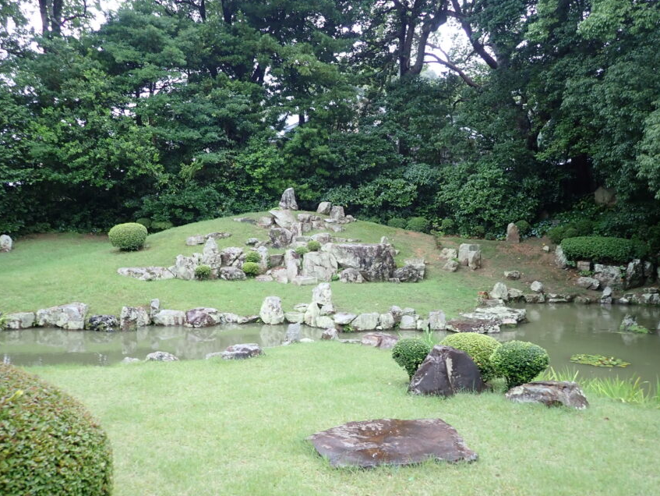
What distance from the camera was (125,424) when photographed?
5511 millimetres

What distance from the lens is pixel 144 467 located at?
14.4 feet

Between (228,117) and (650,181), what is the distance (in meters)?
19.2

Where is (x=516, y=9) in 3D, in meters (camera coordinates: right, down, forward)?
(8.30, -10.60, 21.52)

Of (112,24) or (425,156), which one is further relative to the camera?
(425,156)

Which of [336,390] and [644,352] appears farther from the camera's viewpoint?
[644,352]

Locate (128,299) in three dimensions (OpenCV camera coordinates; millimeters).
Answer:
(-5790, 1462, 14404)

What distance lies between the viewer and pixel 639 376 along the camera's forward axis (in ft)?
29.5

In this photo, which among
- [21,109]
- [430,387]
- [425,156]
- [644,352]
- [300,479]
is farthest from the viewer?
[425,156]

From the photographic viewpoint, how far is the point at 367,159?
2651 centimetres

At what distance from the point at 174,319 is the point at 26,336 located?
341cm

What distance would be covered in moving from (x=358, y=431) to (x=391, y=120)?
24.4 m

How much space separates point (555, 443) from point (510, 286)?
13.2m

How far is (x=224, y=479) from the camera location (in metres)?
4.18

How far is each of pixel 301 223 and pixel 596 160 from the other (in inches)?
465

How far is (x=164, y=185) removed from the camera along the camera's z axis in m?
24.1

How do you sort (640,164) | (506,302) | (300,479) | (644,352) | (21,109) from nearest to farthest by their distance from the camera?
(300,479), (644,352), (640,164), (506,302), (21,109)

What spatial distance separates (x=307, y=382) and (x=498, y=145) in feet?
63.6

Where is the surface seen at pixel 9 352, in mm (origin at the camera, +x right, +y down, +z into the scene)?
(-6803, 2208, 10760)

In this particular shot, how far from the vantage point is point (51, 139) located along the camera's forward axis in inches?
830

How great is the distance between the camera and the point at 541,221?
23.2 meters

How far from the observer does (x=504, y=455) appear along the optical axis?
4.76 m
